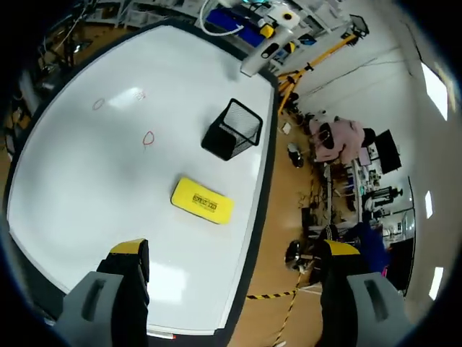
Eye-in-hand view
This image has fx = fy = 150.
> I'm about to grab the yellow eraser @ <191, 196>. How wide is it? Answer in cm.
Approximately 4.9 centimeters
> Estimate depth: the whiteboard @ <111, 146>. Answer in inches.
Approximately 8.1 inches
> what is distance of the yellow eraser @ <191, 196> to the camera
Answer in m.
Approximately 0.247 meters
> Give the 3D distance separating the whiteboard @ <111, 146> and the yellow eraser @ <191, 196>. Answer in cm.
Approximately 18.0 centimeters
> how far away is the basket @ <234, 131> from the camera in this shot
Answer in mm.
Approximately 240 millimeters
